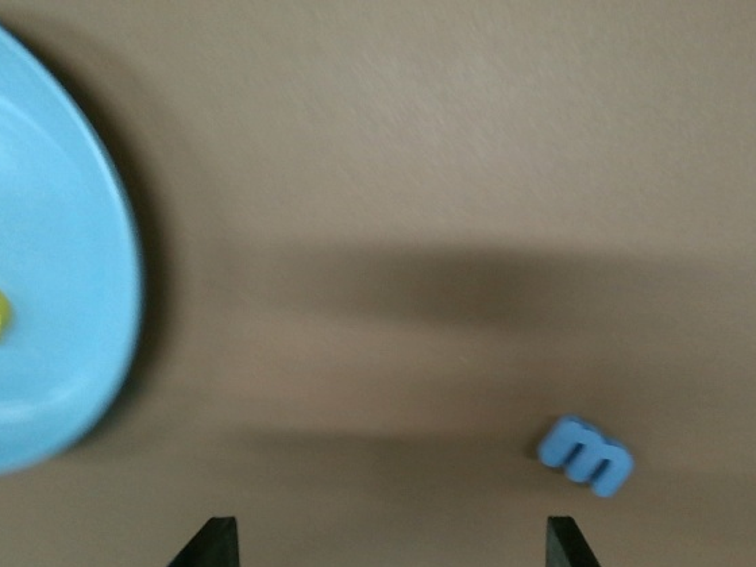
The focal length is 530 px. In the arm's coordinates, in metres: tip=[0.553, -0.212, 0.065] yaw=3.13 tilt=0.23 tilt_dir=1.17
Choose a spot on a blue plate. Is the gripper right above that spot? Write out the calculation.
Blue plate: pixel (64, 239)
Where the gripper would land: (417, 422)
Offset right in the image: about -0.145 m
Offset up in the image: about 0.083 m
Image right, in the arm's axes = (cos(yaw), sin(yaw)) = (cos(3.13), sin(3.13)) = (-1.000, 0.012)
Image up, in the arm's axes = (-sin(yaw), cos(yaw)) = (-0.012, -1.000)
Move = offset right * image right + offset up * image up = -0.145 * (-1.000, 0.012) + 0.083 * (-0.012, -1.000) = (0.144, -0.085) m
New position = tip + move = (0.553, -0.212) + (0.144, -0.085) = (0.697, -0.297) m
Distance to move = sqrt(0.144^2 + (-0.085)^2) = 0.167 m
Lined up (within 0.02 m)? 0.167 >= 0.02, so no
